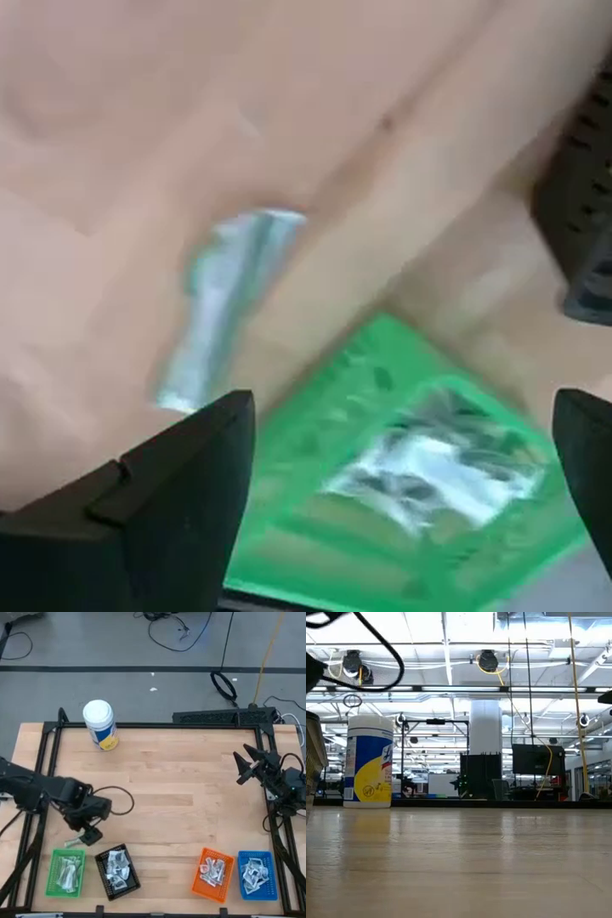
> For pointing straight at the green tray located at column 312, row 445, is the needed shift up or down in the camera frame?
down
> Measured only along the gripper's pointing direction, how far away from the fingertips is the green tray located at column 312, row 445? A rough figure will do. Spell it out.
fifty-five millimetres
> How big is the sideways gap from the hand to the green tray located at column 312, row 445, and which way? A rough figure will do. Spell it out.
twenty-three millimetres to the left
